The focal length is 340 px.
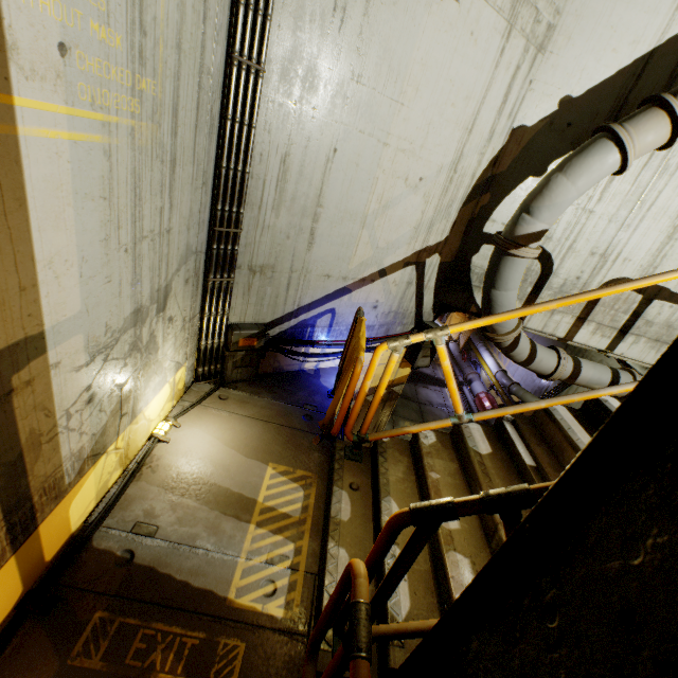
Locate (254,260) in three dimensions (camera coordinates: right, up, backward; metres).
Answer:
(-0.99, 0.93, -3.99)

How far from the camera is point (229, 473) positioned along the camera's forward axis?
3387 mm

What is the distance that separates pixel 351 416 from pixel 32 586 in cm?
262

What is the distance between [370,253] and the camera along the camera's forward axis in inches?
190

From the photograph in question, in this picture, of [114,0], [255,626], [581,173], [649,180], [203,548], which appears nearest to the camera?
[114,0]

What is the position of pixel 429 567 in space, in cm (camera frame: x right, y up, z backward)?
(70, -176, -261)

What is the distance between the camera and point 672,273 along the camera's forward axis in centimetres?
265

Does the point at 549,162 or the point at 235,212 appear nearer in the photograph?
the point at 235,212

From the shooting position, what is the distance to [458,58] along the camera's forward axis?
3953 mm

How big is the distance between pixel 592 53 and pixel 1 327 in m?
6.84

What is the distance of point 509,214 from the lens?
545 centimetres

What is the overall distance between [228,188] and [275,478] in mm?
2960

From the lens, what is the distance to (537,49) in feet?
14.6

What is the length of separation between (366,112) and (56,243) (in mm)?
3348

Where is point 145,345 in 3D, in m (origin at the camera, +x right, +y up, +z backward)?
(-1.64, -0.06, -2.88)

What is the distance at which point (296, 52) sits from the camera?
312 cm

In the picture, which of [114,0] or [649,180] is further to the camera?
[649,180]

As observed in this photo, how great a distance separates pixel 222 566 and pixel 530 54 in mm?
6698

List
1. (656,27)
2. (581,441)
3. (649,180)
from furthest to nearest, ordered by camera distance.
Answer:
(649,180) > (656,27) > (581,441)

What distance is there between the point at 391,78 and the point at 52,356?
13.3ft

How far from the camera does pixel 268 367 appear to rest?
4.97 metres

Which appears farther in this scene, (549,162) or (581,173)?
(549,162)

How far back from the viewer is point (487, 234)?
18.4ft
